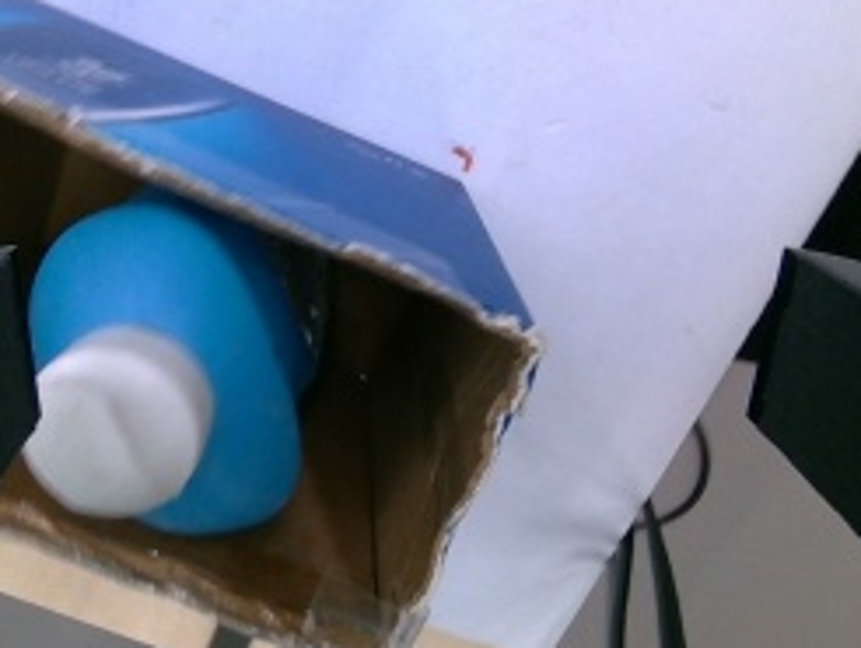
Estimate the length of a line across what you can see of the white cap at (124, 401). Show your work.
Real size ≈ 3.4 cm
Opposite edges: (104, 513), (138, 330)
Apparent size = sqrt((138 - 104)^2 + (513 - 330)^2) = 186 px
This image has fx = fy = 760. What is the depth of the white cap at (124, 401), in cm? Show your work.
Depth = focal length * real size / apparent size = 760 * 3.4 / 186 = 13.9 cm
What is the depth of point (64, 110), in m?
0.154
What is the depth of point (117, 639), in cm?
40.0
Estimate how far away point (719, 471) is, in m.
1.093
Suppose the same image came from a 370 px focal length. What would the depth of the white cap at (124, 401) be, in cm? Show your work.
Depth = focal length * real size / apparent size = 370 * 3.4 / 186 = 6.8 cm
